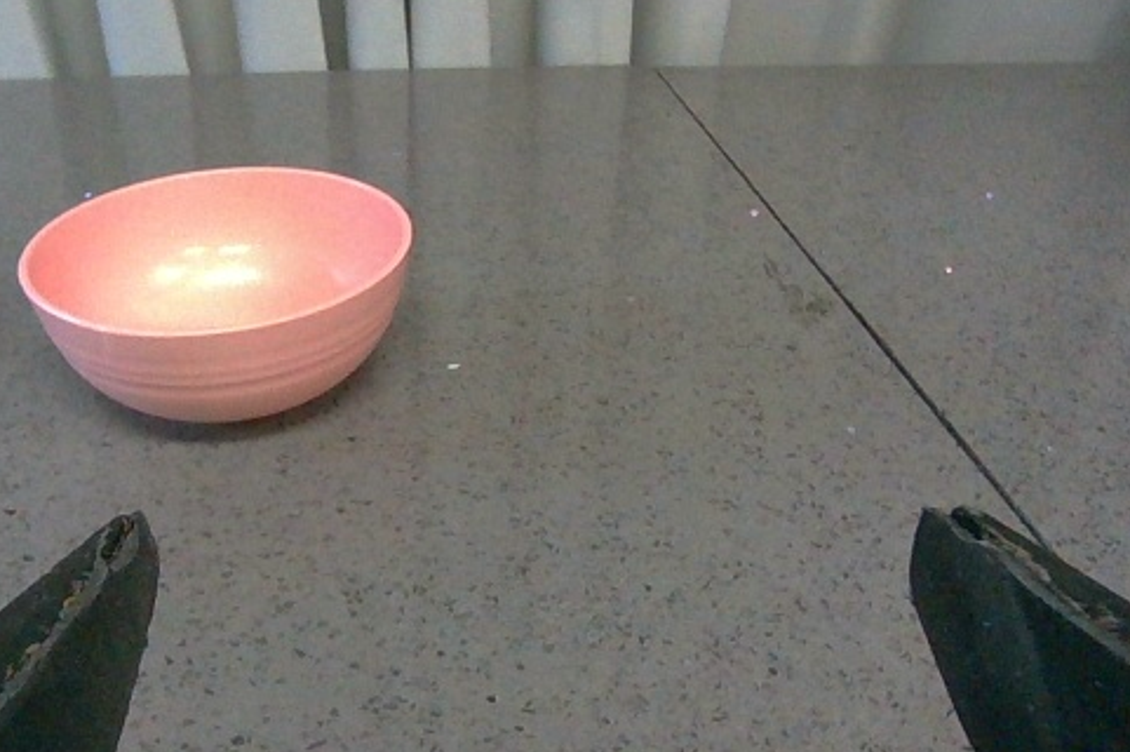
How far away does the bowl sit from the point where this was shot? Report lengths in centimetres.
39.3 cm

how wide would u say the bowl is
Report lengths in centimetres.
11.5 cm

